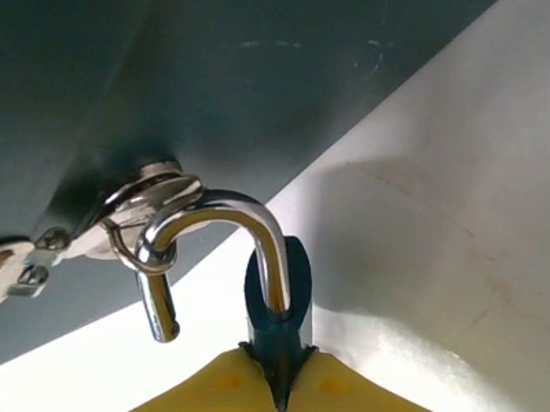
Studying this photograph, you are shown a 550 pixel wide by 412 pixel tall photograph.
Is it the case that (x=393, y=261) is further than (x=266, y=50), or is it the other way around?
(x=393, y=261)

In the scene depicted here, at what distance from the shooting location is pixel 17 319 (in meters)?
0.107

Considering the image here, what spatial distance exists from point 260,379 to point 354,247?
0.033 metres

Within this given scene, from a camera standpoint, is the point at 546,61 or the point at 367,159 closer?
the point at 546,61

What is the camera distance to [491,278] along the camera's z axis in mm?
86

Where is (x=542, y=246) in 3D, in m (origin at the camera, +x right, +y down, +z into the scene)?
(0.039, 0.006, 0.079)

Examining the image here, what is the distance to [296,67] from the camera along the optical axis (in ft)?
0.212

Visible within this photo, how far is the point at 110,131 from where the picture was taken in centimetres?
5.7

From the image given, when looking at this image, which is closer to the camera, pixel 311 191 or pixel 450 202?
pixel 450 202

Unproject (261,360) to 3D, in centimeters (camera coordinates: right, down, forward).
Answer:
(-0.2, 2.5, 8.7)

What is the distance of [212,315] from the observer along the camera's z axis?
14.4cm

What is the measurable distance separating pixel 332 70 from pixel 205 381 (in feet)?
0.159

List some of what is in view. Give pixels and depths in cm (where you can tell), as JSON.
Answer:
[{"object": "padlock", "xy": [277, 308], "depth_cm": 8.7}, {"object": "tin", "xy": [48, 2], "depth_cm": 3.8}, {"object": "hasp ring", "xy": [156, 198]}]

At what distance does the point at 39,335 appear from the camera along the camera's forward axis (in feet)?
0.418

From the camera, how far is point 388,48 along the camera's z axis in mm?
72

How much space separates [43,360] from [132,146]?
0.751 feet

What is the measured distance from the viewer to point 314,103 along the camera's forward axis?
0.252ft
